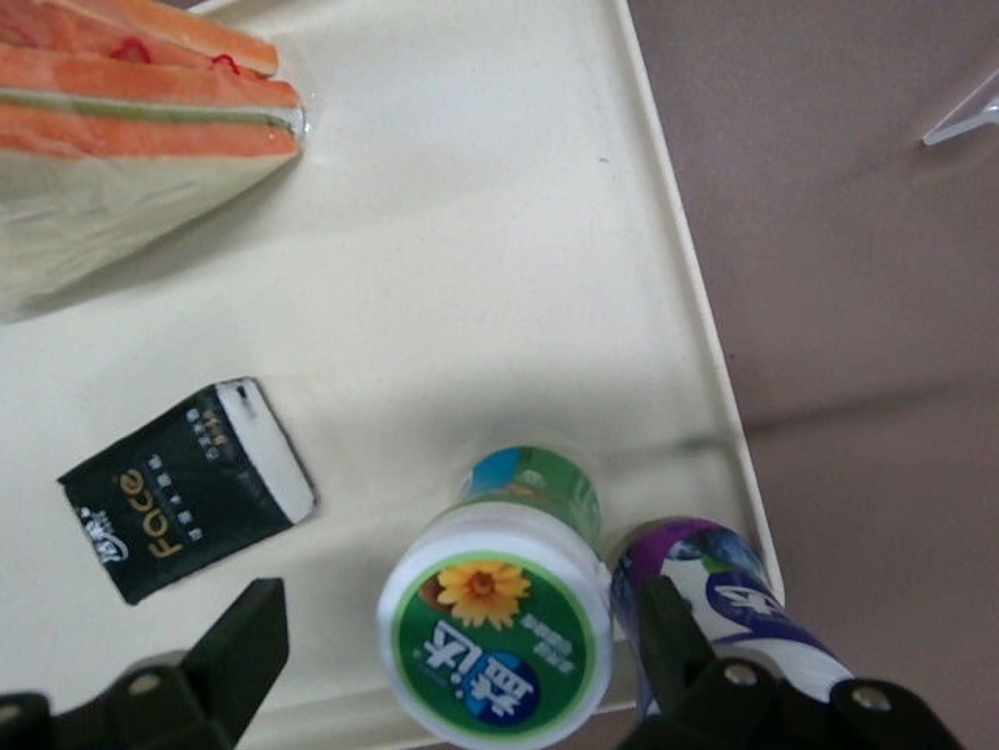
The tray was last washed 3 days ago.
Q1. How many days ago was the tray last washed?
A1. The tray was last washed 3 days ago.

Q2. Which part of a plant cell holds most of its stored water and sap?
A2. The large central vacuole holds most of a plant cell's stored water and sap.

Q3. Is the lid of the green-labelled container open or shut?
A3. It is shut.

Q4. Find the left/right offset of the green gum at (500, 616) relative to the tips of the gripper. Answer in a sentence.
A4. In the left-right direction, the green gum at (500, 616) is displaced from the claw by 0.8 cm right.

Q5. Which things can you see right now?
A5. I can see a tray, a wrapped sandwich-like item, a black packet, a green-labelled container, a purple-labelled container and part of a clear plastic object.

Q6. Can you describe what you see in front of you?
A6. I see a cream tray holding a wrapped sandwich-like item, a black packet with gold lettering and two small containers, one green and one purple, with my dark gripper fingers at the bottom.

